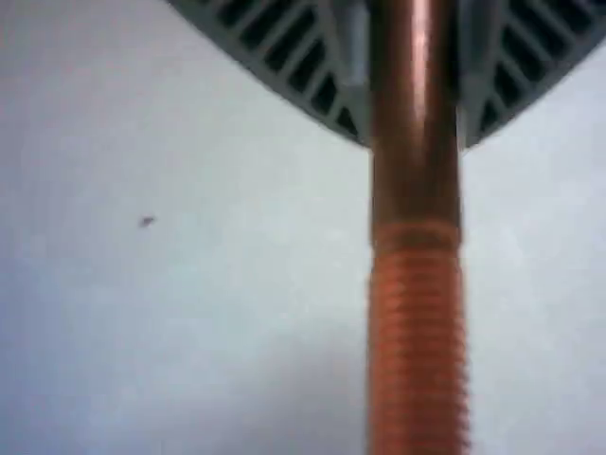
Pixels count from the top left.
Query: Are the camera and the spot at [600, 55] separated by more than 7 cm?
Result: Yes.
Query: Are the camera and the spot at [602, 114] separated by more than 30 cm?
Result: No.
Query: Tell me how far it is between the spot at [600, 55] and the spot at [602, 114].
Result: It's about 1.9 cm.
